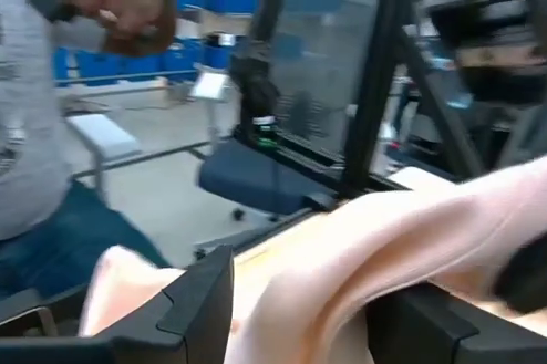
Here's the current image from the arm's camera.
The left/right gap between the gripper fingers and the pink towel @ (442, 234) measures 1.2 inches right.
